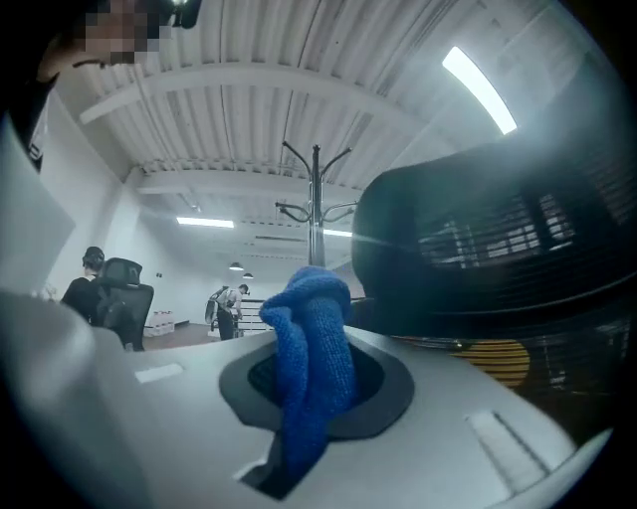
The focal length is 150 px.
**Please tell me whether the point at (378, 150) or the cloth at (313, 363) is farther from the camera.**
point at (378, 150)

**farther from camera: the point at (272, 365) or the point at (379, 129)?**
point at (379, 129)

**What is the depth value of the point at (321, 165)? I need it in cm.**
213.0

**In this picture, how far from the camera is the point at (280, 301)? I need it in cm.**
8.5

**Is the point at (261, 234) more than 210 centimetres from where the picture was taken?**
yes

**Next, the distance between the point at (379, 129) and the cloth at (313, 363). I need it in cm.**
225.5

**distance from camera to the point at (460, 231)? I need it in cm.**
8.1

